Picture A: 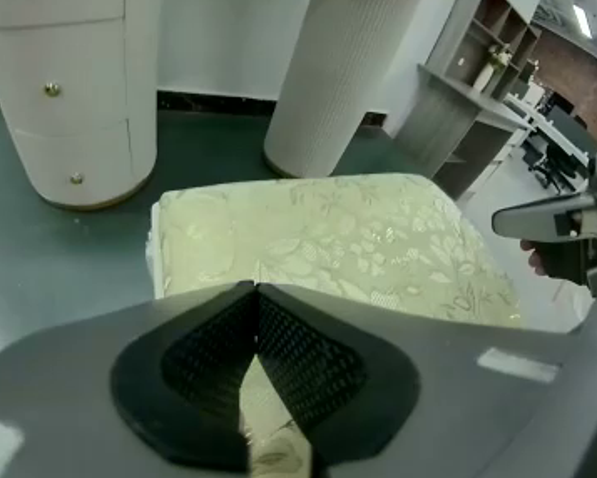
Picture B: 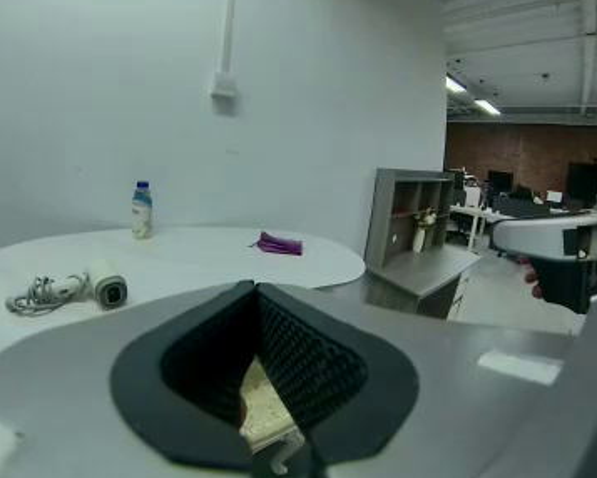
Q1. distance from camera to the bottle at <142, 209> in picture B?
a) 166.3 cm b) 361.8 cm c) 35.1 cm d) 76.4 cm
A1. d) 76.4 cm

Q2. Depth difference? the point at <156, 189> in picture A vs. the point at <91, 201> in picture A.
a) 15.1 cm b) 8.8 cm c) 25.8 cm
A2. a) 15.1 cm

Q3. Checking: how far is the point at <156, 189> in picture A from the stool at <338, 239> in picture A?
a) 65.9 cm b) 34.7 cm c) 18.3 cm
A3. a) 65.9 cm

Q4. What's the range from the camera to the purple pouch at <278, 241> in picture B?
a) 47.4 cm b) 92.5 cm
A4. b) 92.5 cm

